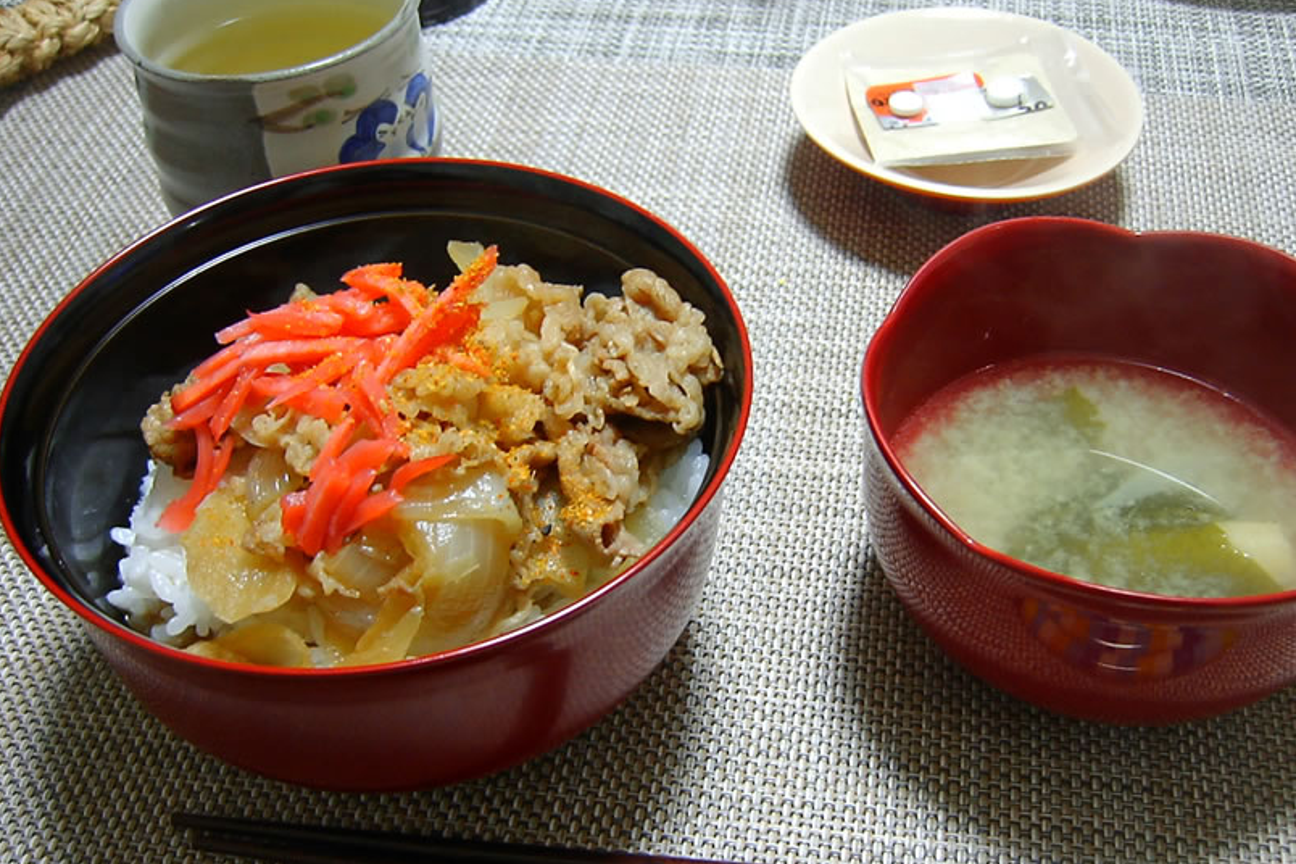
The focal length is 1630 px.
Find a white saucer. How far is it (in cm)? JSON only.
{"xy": [969, 34], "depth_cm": 47.8}
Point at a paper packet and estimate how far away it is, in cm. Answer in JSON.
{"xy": [959, 110], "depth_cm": 44.3}
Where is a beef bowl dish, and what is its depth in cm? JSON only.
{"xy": [379, 463], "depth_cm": 29.4}
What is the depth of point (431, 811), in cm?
31.1
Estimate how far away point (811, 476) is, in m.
0.375
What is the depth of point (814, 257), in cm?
43.2
